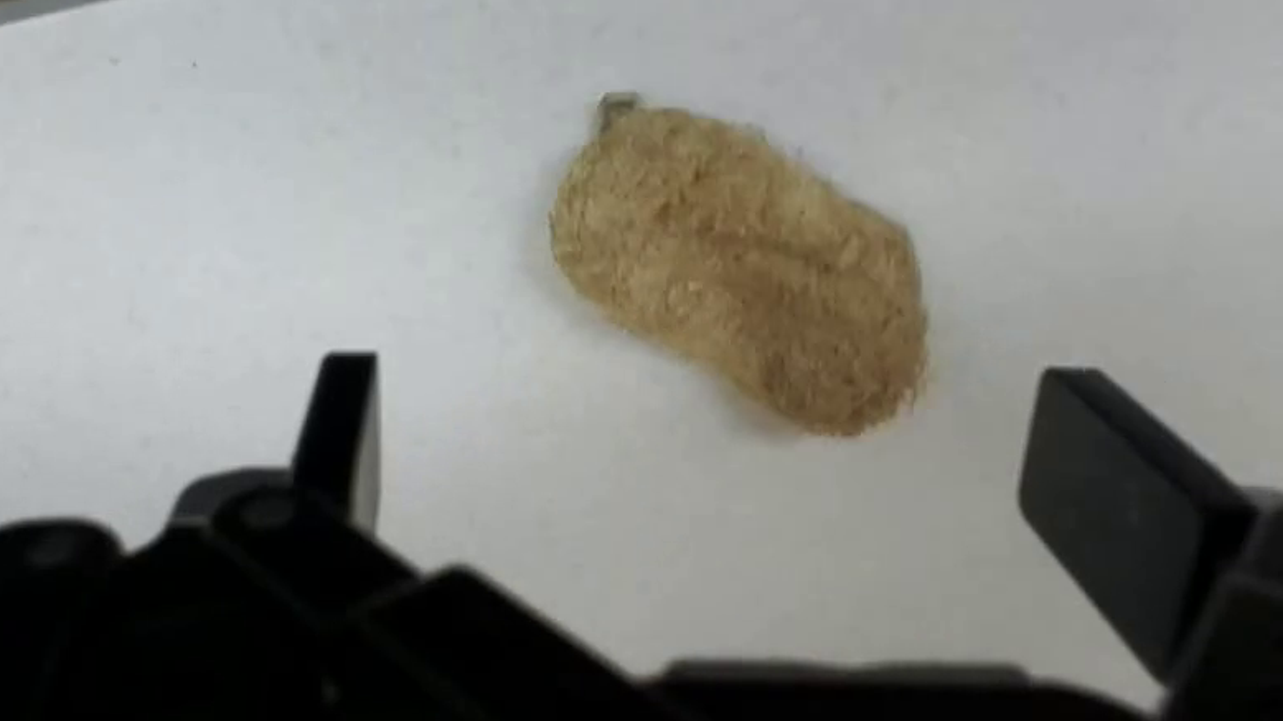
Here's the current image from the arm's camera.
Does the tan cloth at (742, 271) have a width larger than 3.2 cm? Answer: yes
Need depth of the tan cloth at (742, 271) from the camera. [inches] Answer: 14.6 in
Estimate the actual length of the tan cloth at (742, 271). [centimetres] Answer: 13.0 cm
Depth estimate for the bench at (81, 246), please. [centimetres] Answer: 39.0 cm
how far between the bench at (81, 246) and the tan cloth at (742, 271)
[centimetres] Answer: 21.0 cm
